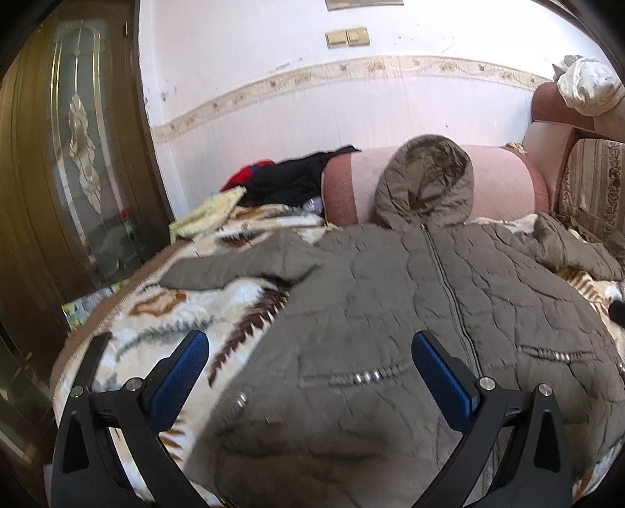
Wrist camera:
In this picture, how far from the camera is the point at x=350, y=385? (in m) Looks like 0.22 m.
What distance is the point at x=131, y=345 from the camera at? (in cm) 33 cm from the camera.
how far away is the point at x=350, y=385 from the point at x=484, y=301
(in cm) Just about 22 cm.
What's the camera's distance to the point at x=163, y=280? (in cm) About 52 cm.
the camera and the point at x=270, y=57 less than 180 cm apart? Yep.
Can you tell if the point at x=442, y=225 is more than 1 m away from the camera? Nope.
